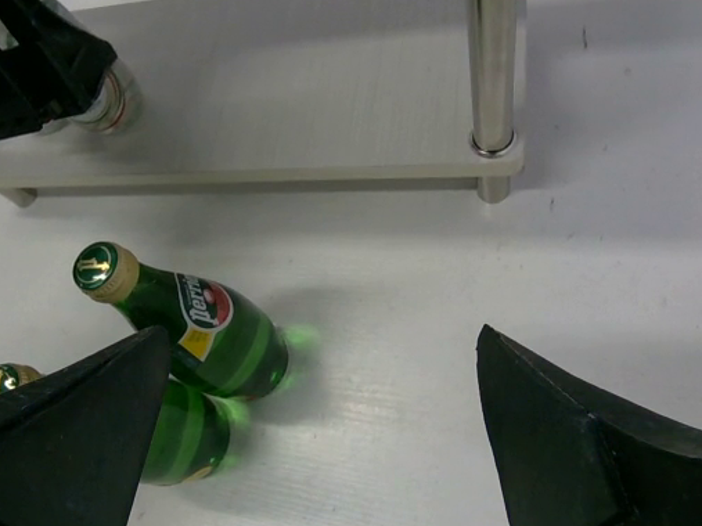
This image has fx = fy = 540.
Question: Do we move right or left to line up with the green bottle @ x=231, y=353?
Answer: left

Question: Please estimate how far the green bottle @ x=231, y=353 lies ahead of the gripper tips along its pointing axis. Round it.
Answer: about 9 cm

